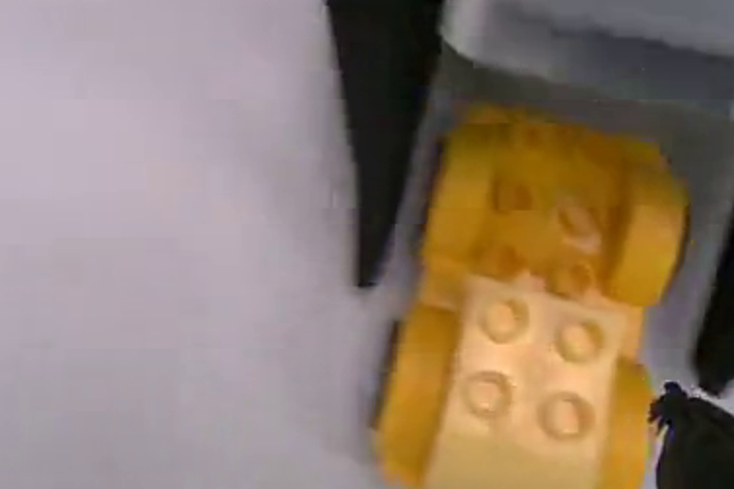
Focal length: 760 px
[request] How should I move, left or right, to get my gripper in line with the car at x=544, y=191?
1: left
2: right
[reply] 2
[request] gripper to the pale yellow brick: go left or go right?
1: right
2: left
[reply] 1
